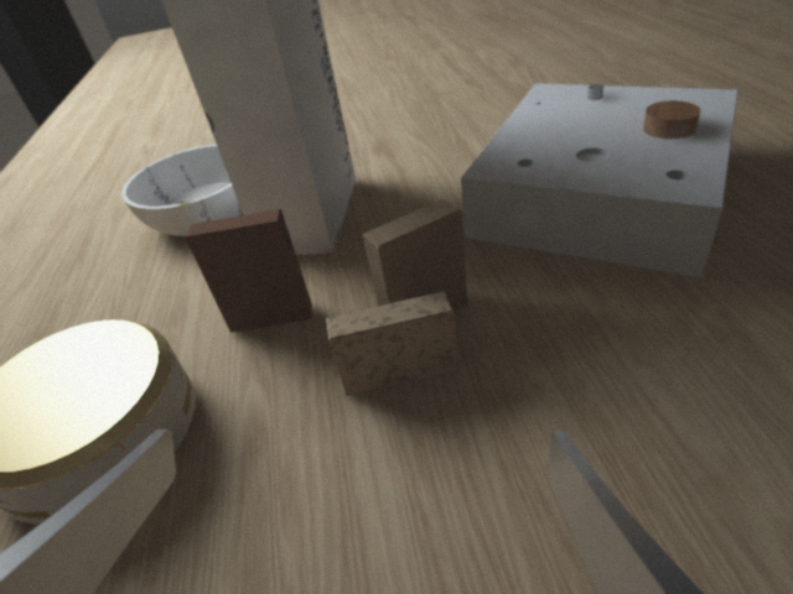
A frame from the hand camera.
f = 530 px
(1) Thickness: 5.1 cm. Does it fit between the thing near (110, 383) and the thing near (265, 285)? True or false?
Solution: false
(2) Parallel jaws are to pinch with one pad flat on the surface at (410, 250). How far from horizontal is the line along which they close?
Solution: 0°
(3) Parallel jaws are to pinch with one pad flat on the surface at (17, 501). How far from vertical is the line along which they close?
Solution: 90°
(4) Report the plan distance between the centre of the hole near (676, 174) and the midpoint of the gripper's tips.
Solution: 22.0 cm
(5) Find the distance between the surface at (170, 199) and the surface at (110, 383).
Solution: 21.4 cm
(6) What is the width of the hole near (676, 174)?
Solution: 1.0 cm
